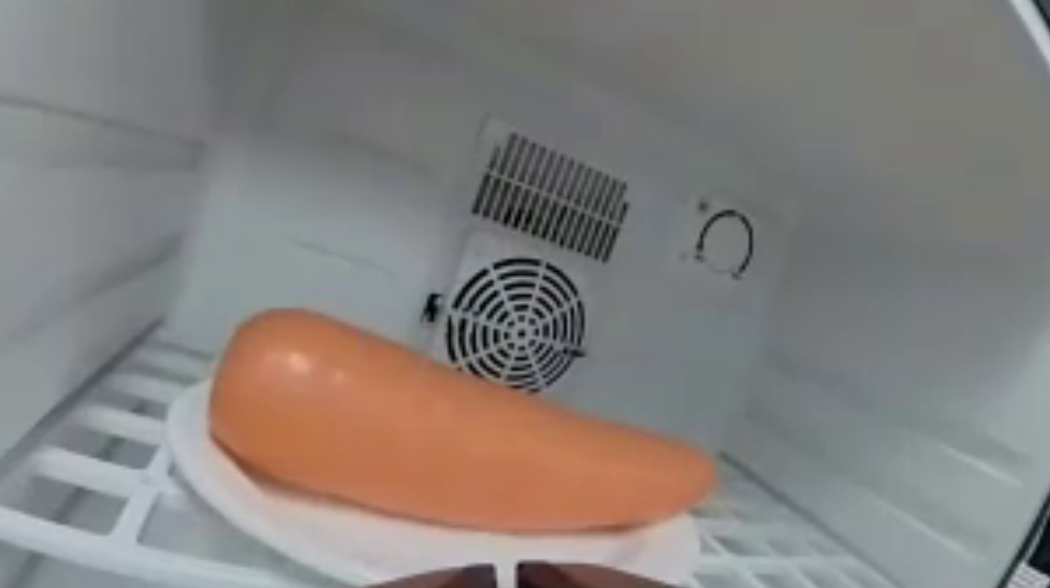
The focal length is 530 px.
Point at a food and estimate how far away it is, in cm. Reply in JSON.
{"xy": [320, 404], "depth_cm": 12.0}
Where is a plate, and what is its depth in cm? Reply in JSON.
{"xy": [358, 547], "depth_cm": 12.9}
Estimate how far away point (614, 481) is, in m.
0.153
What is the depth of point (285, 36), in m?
0.206
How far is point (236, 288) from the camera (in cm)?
22.7
